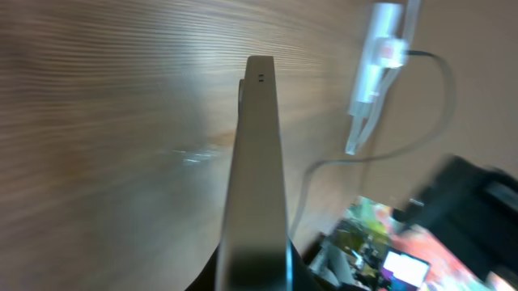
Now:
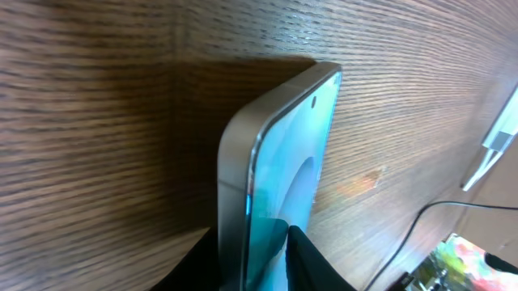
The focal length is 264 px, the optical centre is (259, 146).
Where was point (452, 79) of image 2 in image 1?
[288, 57]
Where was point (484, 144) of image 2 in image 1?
[349, 112]
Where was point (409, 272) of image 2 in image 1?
[326, 234]
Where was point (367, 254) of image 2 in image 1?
hidden
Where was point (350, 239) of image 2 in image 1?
hidden
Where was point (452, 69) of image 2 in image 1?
[285, 49]
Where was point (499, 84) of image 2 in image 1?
[343, 63]
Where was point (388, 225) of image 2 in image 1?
hidden
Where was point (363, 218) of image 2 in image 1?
hidden
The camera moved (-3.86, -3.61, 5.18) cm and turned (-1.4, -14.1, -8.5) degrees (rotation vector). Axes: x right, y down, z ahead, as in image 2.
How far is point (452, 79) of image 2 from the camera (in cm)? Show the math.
In image 1: (288, 57)
Lens distortion: small
Corrected for the turn = (288, 57) rotated by (1.4, 14.1, 8.5) degrees = (372, 54)
Disparity in x = 372 - 452 = -80 px
Pixels from centre = 372 - 259 = 113 px
Depth = (focal length * move right - pixels from centre * move ahead) / disparity = (264 * (-3.86) - 113 * 5.18) / (-80) = (-1019.04 - 585.34) / (-80) = -1604.38 / (-80) = 20.1 cm
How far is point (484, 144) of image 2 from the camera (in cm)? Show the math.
In image 1: (349, 112)
Lens distortion: small
Corrected for the turn = (349, 112) rotated by (1.4, 14.1, 8.5) degrees = (436, 121)
Disparity in x = 436 - 484 = -48 px
Pixels from centre = 436 - 259 = 177 px
Depth = (focal length * move right - pixels from centre * move ahead) / disparity = (264 * (-3.86) - 177 * 5.18) / (-48) = (-1019.04 - 916.86) / (-48) = -1935.9 / (-48) = 40.3 cm
